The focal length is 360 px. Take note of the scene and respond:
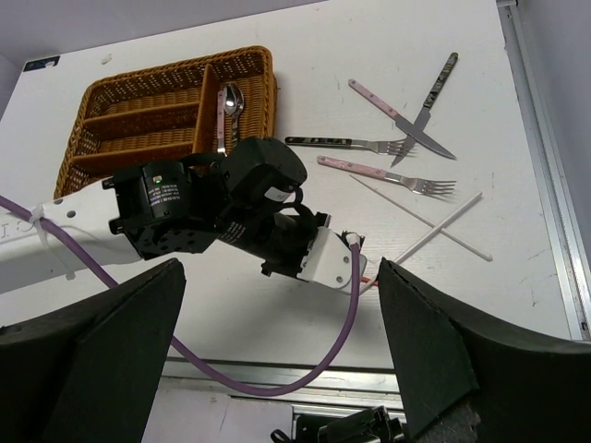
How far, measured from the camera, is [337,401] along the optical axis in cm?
45.5

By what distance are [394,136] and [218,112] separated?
0.32 metres

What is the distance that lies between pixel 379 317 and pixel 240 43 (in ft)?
2.02

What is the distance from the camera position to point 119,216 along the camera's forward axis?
0.29 meters

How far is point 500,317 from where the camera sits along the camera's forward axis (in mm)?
442

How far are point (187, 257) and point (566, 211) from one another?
0.56 metres

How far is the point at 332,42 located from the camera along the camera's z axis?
68.6 centimetres

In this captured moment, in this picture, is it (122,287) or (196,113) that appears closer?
(122,287)

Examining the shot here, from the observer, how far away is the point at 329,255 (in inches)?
14.24

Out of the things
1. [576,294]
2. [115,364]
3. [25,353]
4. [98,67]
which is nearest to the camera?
[25,353]

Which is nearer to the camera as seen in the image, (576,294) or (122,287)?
(122,287)

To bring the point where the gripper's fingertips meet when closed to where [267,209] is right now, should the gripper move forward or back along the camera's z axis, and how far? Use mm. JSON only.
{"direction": "forward", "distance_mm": 204}

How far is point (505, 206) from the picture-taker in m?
0.49

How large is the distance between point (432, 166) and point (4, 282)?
527mm

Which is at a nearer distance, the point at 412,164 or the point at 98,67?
the point at 412,164

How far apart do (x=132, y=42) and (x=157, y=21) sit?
0.288 feet

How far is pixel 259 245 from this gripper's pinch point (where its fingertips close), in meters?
0.24

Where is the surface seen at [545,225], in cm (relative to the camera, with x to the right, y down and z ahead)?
(32.8, -0.2, 47.0)

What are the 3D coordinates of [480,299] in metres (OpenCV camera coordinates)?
(0.234, 0.092, 0.455)

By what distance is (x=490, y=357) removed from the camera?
64 millimetres

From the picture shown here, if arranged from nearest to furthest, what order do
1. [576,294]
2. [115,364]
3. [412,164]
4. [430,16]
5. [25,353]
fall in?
[25,353] → [115,364] → [576,294] → [412,164] → [430,16]

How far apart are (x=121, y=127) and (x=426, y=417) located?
750mm

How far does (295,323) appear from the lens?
504 millimetres

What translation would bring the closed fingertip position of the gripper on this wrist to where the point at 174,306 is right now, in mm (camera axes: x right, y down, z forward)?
(-40, 14, -12)

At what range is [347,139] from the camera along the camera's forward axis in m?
0.59

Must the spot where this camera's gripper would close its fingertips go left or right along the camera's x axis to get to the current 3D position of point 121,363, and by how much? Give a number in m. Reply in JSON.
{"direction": "left", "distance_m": 0.040}

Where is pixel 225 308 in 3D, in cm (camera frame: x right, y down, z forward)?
(-10.4, 12.2, 53.9)
